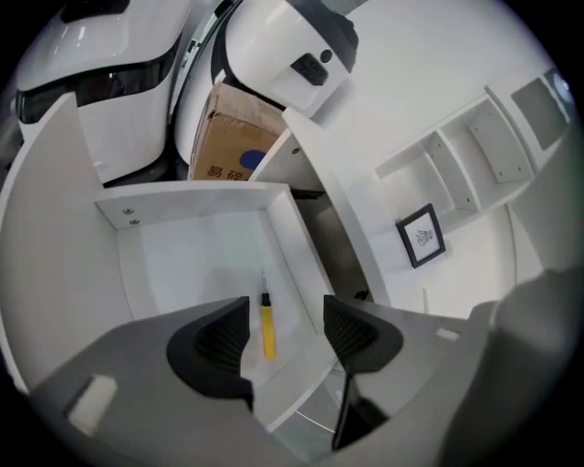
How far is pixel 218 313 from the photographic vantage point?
0.197ft

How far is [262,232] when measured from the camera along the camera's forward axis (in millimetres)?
286

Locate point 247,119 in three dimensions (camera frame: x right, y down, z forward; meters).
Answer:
(-0.082, -0.220, 0.221)

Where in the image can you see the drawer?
(202, 265)

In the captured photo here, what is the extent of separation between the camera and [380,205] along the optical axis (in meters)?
0.26

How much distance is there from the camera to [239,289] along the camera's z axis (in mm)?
213

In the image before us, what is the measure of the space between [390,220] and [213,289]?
383mm

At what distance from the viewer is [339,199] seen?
0.12m

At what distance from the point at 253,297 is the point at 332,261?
1.565 ft

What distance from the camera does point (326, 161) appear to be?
124 millimetres

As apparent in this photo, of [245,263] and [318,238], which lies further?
[318,238]

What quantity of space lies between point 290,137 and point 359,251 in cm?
16.9

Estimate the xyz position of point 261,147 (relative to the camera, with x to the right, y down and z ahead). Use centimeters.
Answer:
(-6.5, -19.6, 28.7)

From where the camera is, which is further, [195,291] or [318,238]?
[318,238]

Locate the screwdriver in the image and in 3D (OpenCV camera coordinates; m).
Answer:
[267, 327], at (-0.036, 0.160, 0.199)

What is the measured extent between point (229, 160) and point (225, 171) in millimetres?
38

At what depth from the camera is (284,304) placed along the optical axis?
0.25 m

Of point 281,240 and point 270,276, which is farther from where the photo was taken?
point 281,240

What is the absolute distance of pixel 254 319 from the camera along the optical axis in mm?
206
